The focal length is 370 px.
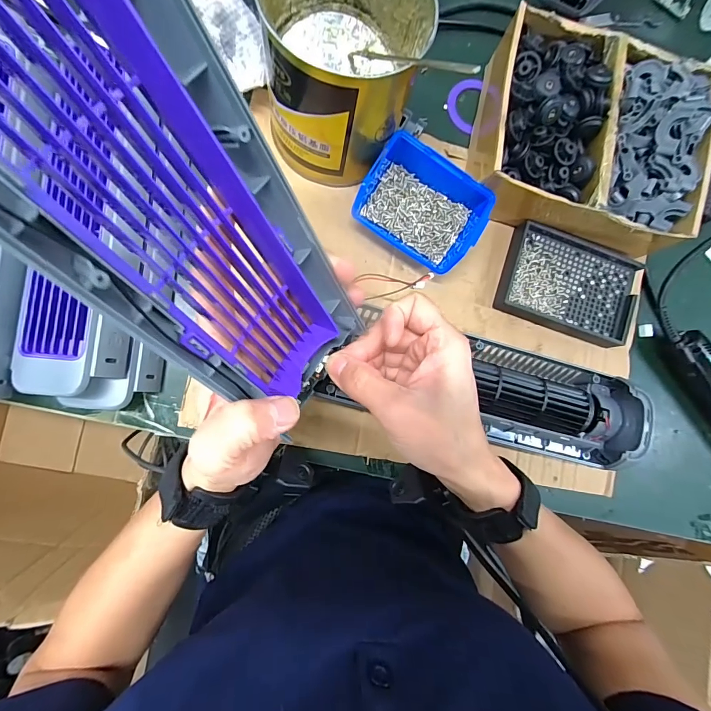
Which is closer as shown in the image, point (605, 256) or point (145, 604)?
point (145, 604)

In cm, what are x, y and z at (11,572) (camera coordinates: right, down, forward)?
(-50.9, 32.1, 54.8)

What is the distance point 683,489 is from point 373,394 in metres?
0.422

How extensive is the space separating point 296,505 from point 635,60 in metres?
0.534

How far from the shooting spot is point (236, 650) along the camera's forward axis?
0.194m

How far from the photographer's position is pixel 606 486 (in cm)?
38.6

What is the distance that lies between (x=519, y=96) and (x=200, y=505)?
0.402 meters

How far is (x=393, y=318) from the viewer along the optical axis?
22.6cm

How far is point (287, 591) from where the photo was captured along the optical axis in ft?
0.765

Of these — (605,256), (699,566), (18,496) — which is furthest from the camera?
(18,496)

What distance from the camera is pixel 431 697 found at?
175 mm

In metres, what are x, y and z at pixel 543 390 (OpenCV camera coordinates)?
(0.163, 0.031, 0.322)

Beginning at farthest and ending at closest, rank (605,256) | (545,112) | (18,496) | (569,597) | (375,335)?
(18,496) > (605,256) > (545,112) > (569,597) > (375,335)

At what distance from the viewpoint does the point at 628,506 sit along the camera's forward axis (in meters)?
0.393

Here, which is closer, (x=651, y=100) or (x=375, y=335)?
(x=375, y=335)

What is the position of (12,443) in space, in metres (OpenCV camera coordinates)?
(-0.843, 0.217, 0.909)

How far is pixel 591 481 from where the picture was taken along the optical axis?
0.385m

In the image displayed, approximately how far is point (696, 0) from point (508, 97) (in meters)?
0.362

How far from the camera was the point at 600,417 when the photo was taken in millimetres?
325

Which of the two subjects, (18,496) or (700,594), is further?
(18,496)

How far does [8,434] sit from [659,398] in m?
1.293

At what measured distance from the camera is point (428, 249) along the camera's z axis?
362 mm

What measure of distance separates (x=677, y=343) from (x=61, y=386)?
57.8 cm
